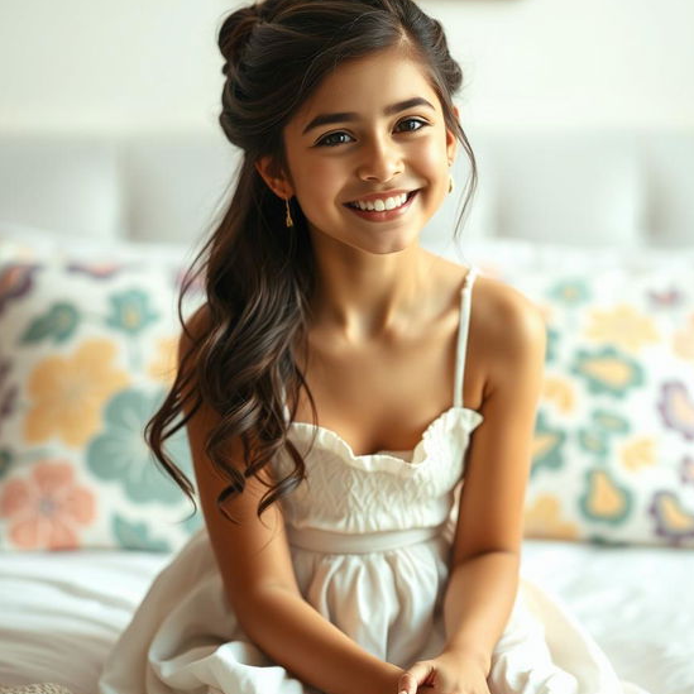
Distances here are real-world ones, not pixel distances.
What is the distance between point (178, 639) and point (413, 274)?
0.53 meters

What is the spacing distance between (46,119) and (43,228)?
0.92 feet

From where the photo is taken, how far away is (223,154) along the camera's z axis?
2142 mm

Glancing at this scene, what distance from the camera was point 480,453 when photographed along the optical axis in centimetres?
133

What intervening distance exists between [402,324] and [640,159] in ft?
3.31

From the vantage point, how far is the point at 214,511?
1.30 metres

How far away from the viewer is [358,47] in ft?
3.74

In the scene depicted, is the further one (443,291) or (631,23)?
(631,23)

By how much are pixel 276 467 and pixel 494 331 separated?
32 centimetres

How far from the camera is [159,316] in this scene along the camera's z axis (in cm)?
186

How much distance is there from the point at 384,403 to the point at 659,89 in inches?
49.9

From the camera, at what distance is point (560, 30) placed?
222 centimetres

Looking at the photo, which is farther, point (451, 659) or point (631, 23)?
point (631, 23)

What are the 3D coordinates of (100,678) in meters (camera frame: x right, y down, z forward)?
(-0.29, 0.39, 1.26)

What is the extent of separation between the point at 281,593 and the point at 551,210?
3.75ft

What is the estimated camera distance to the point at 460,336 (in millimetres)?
1323

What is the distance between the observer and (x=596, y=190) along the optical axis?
2.12 metres

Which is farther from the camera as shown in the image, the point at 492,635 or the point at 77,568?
the point at 77,568

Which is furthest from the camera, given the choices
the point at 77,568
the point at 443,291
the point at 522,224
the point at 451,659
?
the point at 522,224

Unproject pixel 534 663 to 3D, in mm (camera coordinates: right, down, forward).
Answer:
(213, 360, 1214)

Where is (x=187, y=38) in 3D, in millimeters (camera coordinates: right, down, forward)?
(-333, -645, 2228)

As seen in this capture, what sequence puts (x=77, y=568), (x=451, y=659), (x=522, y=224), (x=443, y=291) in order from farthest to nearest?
(x=522, y=224) > (x=77, y=568) > (x=443, y=291) > (x=451, y=659)

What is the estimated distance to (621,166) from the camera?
6.99ft
